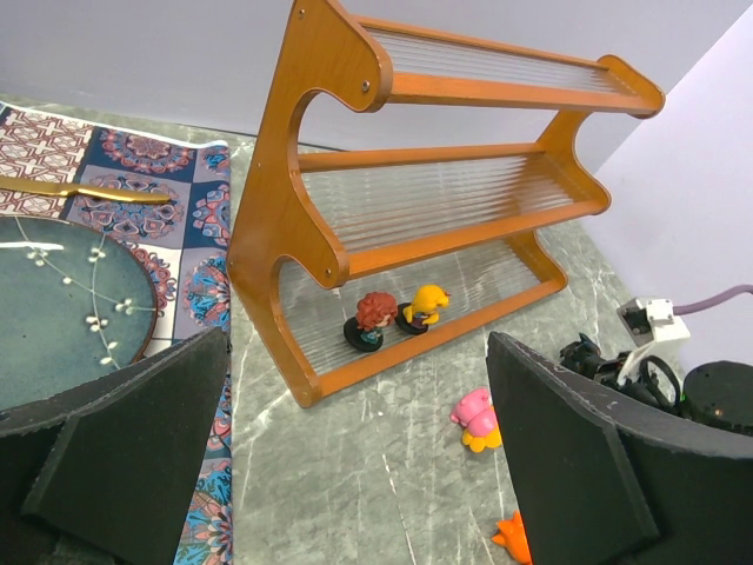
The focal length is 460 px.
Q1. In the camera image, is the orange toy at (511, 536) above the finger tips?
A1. no

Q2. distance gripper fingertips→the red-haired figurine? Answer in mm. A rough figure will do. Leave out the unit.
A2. 323

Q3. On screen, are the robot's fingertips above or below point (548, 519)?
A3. above

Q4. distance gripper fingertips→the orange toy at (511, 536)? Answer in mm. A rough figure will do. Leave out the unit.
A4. 376

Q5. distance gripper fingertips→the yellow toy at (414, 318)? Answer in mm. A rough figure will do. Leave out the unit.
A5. 388

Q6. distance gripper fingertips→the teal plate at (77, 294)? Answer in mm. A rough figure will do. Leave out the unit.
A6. 381

